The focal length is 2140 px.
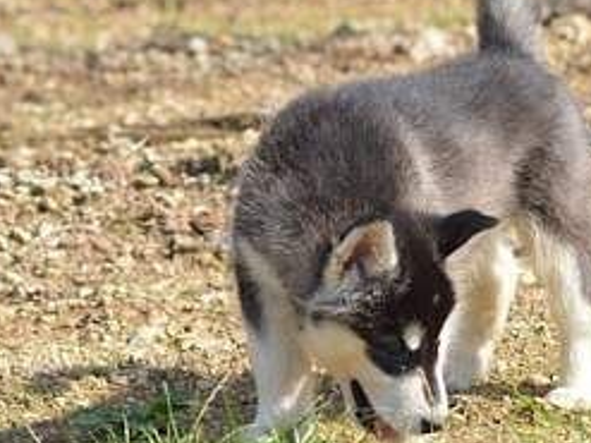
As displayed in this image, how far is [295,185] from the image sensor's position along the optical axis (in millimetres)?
6079

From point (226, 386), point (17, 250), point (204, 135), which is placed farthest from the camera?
point (204, 135)

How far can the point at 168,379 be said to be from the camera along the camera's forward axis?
694 cm

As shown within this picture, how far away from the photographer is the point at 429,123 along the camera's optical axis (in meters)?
6.39

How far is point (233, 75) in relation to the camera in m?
12.1

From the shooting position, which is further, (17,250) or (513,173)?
(17,250)

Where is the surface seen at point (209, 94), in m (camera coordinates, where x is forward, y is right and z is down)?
(11.58, -0.46, -0.68)

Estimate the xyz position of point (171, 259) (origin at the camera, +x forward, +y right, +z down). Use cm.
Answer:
(822, -47, 15)

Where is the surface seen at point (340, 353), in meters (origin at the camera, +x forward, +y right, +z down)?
(5.87, 0.12, 0.36)

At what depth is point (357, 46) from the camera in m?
12.3

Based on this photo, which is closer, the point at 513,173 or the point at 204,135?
the point at 513,173

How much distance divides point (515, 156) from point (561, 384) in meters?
0.72

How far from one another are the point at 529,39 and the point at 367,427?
1.85 metres

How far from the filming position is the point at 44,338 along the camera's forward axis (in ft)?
24.5

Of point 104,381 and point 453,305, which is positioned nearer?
point 453,305

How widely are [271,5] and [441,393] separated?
9992mm

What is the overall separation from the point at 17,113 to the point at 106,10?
447 cm

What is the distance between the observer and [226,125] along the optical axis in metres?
10.4

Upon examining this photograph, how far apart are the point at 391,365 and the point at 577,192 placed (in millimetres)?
1168

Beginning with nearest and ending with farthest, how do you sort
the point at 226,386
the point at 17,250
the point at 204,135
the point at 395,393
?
the point at 395,393 < the point at 226,386 < the point at 17,250 < the point at 204,135

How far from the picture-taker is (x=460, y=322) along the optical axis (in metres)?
6.78

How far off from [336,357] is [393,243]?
45 centimetres

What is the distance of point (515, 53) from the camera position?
278 inches
